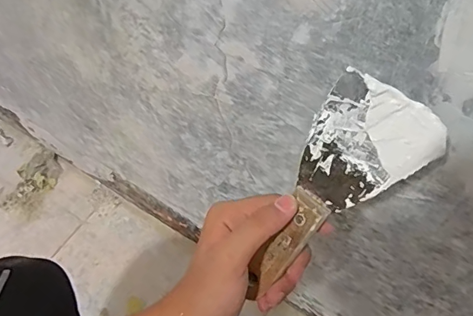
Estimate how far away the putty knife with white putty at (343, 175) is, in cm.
31.2
